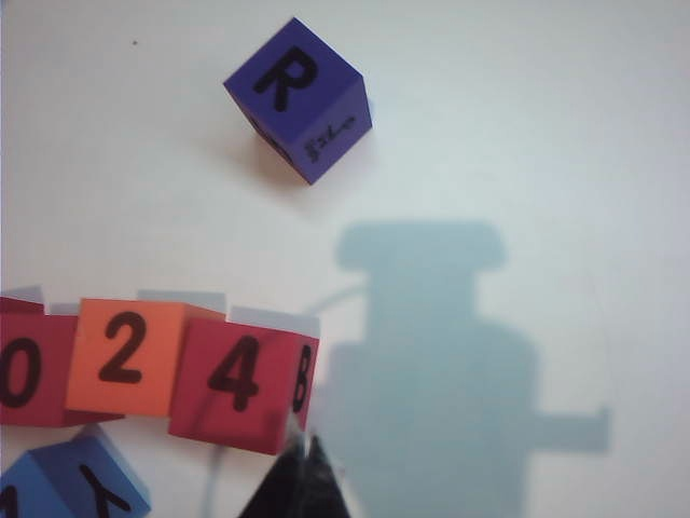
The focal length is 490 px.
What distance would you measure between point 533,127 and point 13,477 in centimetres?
30.8

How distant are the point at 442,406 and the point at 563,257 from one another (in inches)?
3.89

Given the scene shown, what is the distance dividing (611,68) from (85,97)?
317 millimetres

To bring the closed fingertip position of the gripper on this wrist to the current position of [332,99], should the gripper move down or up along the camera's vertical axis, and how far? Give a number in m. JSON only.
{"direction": "up", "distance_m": 0.113}

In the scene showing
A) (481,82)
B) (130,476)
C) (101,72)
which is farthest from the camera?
(101,72)

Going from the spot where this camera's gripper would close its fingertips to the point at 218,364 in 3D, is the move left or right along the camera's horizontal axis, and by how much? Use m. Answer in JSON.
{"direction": "left", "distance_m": 0.050}

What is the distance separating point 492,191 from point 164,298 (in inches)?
7.60

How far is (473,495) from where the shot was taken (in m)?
0.237

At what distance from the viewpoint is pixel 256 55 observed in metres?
0.247

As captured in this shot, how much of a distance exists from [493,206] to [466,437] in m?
0.120

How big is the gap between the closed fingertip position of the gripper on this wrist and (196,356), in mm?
137

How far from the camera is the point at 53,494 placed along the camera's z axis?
0.214 metres

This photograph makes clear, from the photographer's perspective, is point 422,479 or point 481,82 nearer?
point 422,479

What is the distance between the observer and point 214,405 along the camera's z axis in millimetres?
213

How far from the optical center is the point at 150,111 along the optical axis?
0.307m

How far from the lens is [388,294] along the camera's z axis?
0.864ft

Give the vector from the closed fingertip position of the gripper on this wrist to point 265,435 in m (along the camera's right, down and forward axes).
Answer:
(-0.027, 0.038, 0.112)

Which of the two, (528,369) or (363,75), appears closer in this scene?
(528,369)

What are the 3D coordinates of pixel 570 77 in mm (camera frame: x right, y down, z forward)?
(123, -100, 275)

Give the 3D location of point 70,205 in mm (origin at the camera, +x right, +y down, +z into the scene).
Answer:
(-171, -32, 301)

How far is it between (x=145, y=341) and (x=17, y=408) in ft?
0.219

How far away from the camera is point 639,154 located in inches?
10.27

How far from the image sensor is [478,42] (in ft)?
0.942

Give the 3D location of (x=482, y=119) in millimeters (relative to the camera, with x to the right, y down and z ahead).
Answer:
(74, -78, 277)

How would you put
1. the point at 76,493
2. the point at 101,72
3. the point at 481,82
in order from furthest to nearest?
the point at 101,72 > the point at 481,82 > the point at 76,493

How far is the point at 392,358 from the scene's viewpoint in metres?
0.256
